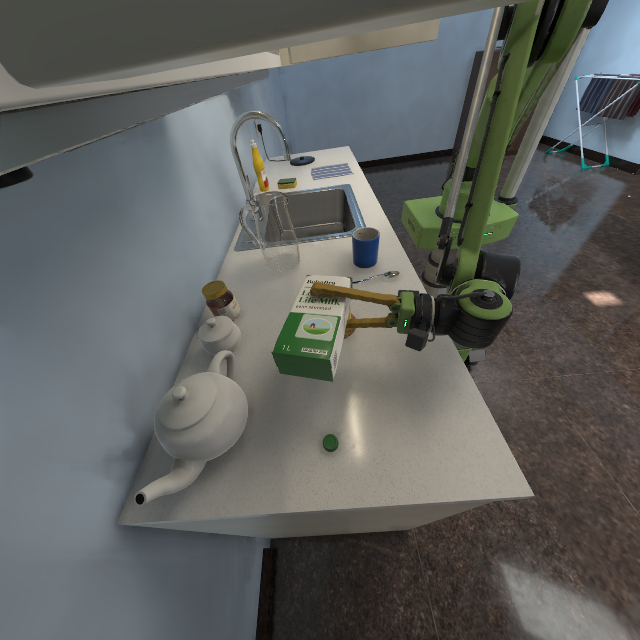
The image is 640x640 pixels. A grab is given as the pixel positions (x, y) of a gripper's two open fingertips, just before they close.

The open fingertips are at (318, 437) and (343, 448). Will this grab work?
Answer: Yes

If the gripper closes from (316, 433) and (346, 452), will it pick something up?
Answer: Yes

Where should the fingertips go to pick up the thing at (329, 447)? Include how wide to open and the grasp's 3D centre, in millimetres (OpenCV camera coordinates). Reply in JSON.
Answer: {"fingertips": [[319, 433], [341, 453]], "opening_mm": 49, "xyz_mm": [18, 211, 415]}

